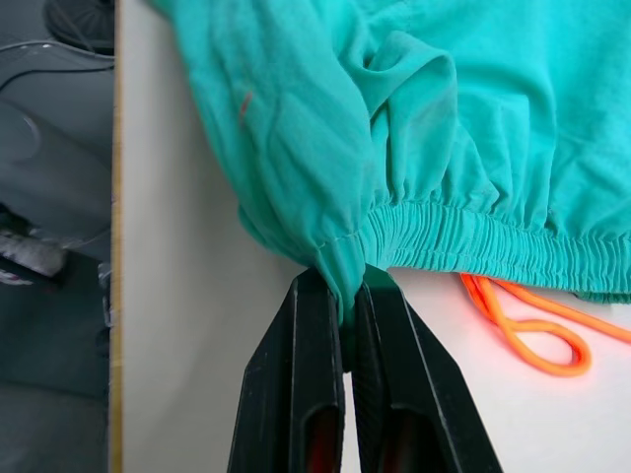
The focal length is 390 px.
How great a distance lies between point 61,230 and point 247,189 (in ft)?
1.35

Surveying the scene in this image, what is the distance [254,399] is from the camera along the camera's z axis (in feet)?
0.20

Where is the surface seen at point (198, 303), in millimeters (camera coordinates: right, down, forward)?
(-45, 27, 152)

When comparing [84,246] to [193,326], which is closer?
[193,326]

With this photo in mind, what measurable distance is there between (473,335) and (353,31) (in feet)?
0.38

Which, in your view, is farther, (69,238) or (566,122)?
(69,238)

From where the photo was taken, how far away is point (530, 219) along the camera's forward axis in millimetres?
140

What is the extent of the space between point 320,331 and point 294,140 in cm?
4.0

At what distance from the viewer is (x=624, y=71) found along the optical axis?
150 millimetres

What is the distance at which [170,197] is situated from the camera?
0.16 m

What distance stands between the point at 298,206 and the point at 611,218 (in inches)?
5.03

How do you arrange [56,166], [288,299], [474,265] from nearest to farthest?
[288,299]
[474,265]
[56,166]

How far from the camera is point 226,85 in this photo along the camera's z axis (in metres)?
0.09

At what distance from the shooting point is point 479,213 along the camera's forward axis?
13.1cm

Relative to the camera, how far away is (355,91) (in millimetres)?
90

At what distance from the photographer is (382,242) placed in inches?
4.20

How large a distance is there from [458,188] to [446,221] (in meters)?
0.01

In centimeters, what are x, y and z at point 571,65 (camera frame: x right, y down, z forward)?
(10.5, -6.9, 15.6)

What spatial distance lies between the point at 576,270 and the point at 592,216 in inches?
0.83

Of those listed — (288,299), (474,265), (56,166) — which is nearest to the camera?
(288,299)

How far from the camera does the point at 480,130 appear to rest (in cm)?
13.6

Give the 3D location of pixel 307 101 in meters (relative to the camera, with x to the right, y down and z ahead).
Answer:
(-0.002, -0.029, 0.085)

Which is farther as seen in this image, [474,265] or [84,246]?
[84,246]
